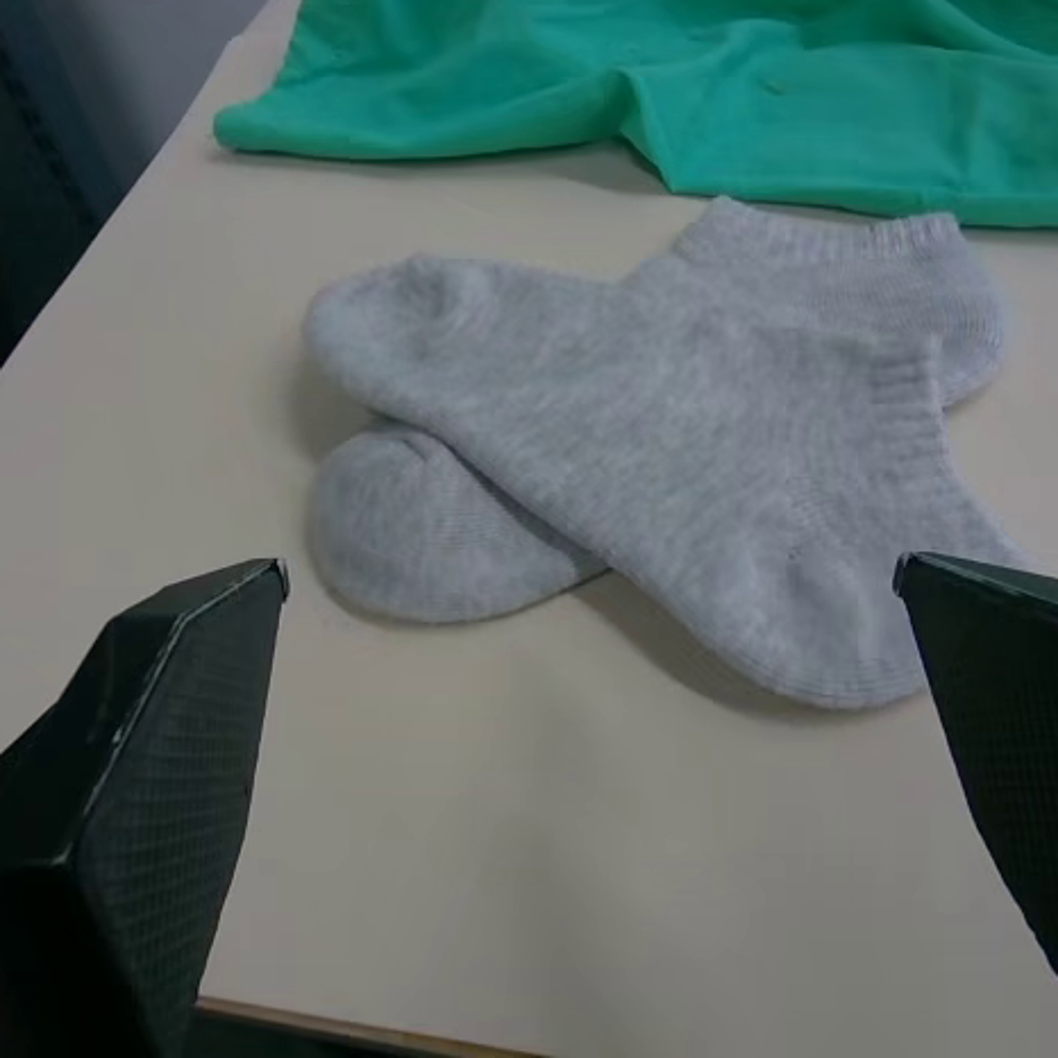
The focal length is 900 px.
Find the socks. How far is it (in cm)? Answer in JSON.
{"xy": [675, 489], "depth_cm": 20.0}
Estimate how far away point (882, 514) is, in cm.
19.2
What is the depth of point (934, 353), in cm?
22.5
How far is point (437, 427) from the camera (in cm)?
22.2
